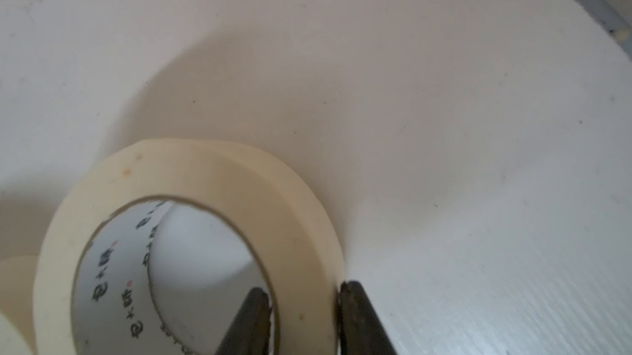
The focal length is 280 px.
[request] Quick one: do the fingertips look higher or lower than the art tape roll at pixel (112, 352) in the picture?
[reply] In the picture, the fingertips appear higher than the art tape roll at pixel (112, 352).
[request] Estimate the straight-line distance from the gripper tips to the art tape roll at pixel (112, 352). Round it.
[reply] Measured from the fingertips, the art tape roll at pixel (112, 352) is 7 centimeters away.
